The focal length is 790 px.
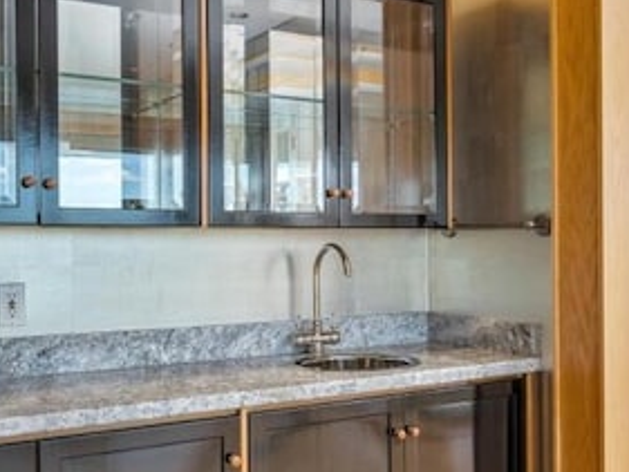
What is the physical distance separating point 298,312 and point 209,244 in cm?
40

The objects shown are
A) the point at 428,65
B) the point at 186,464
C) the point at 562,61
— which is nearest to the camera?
the point at 186,464

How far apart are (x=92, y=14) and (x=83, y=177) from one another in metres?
0.46

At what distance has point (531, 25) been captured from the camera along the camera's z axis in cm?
246

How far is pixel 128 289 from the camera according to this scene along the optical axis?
2479 mm

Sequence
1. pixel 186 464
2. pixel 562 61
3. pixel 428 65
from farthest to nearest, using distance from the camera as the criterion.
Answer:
pixel 428 65
pixel 562 61
pixel 186 464

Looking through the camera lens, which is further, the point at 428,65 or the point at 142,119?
the point at 428,65

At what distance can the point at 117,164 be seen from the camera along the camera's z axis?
231cm

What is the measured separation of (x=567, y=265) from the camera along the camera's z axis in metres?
2.29

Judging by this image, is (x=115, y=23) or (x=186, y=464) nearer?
(x=186, y=464)

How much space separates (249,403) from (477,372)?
28.8 inches

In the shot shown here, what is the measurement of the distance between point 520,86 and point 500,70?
121 millimetres

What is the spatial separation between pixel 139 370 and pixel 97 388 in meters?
0.33

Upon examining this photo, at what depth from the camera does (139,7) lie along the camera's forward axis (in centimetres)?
235

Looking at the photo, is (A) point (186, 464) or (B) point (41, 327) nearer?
(A) point (186, 464)

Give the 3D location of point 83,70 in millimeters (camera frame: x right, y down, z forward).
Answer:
(-641, -463, 2284)

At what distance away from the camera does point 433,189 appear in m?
2.80

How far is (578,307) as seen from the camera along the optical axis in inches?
88.7

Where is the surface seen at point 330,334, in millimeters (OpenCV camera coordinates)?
(57, 337, 2703)

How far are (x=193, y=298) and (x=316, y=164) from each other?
0.59 meters

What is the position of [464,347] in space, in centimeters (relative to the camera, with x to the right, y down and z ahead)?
(52, 39, 271)

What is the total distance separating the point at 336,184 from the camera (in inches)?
103

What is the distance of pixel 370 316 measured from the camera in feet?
9.44
